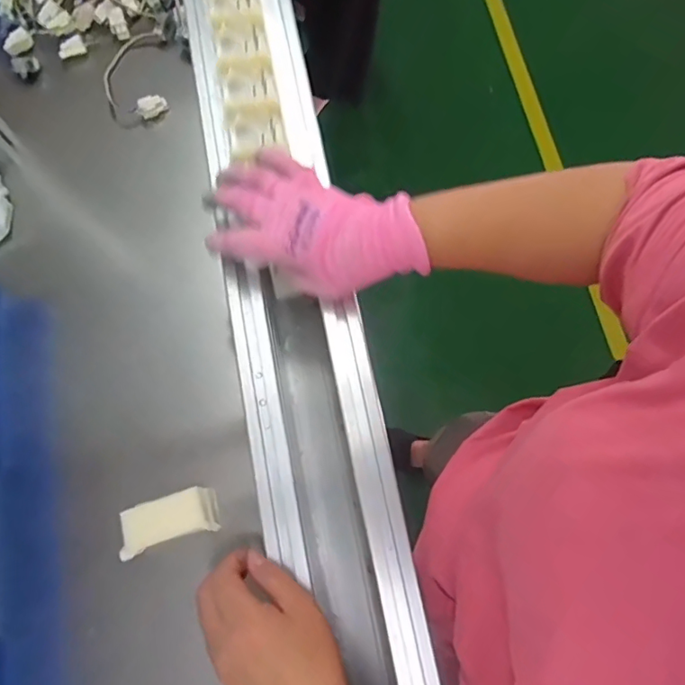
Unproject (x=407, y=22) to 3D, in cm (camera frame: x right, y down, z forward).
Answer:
(21.2, -104.5, 172.9)

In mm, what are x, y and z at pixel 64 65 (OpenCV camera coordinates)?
(-358, -356, 675)

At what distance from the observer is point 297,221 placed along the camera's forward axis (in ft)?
1.265

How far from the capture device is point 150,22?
0.671 metres

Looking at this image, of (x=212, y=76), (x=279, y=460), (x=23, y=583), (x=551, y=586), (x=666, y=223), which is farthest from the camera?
(x=23, y=583)

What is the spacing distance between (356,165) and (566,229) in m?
1.348

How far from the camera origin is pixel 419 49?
1731 mm

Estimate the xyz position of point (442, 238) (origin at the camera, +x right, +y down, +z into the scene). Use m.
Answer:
(0.074, -0.077, 0.393)

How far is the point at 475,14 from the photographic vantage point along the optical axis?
1.671 meters

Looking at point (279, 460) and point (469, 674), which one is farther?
point (279, 460)

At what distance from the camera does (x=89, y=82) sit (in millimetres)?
693

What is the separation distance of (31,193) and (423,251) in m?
0.527

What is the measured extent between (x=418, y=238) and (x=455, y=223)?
0.039 metres

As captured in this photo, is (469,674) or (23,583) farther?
(23,583)

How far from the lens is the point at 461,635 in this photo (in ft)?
1.109

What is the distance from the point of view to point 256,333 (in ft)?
1.420

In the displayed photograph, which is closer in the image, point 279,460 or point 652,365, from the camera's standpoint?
point 652,365

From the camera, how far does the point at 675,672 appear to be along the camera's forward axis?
0.689 feet

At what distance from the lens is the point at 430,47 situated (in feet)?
5.645

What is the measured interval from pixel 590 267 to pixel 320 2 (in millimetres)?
1342

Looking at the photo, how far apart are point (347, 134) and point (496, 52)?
532 mm

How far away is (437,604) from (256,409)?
194 millimetres

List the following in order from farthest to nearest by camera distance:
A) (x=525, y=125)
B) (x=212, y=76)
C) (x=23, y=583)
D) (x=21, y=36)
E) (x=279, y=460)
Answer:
(x=525, y=125) > (x=21, y=36) > (x=23, y=583) > (x=212, y=76) > (x=279, y=460)
